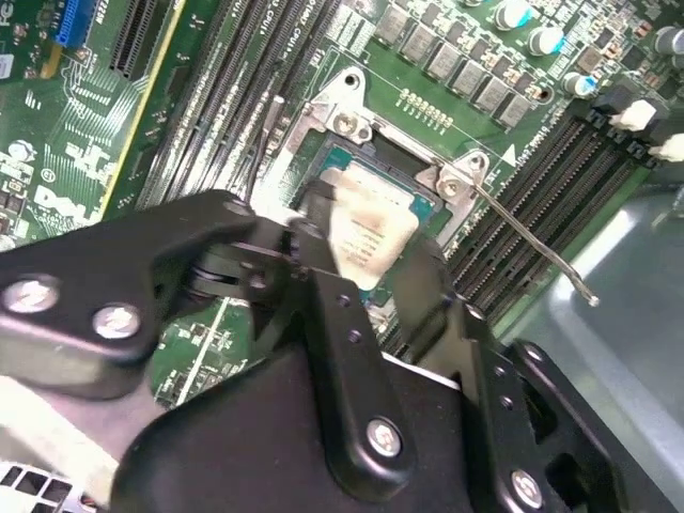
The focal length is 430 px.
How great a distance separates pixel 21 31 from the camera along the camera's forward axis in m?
0.116

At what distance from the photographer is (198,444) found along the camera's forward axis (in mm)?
56

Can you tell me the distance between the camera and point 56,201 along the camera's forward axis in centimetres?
16.7

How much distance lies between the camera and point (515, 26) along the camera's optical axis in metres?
0.134

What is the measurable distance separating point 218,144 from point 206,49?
3.2 centimetres

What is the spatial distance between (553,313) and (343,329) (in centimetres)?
13.7

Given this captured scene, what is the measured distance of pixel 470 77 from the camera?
0.142 meters

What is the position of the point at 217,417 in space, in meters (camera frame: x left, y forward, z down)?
(0.018, 0.061, 0.024)

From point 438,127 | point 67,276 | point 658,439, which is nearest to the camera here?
point 67,276

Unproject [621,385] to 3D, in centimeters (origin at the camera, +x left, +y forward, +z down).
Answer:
(-9.5, 14.2, 4.5)

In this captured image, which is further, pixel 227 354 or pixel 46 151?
pixel 227 354

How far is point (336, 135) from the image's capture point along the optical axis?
0.504 feet

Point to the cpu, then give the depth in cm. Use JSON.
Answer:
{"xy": [369, 230], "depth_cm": 16.6}

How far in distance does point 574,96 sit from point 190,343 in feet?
0.625

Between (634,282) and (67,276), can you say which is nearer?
(67,276)

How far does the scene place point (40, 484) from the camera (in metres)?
0.226

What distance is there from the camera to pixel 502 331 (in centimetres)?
19.7

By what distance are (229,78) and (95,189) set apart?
7.0cm

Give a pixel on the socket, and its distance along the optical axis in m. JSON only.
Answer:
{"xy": [353, 119], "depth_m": 0.150}
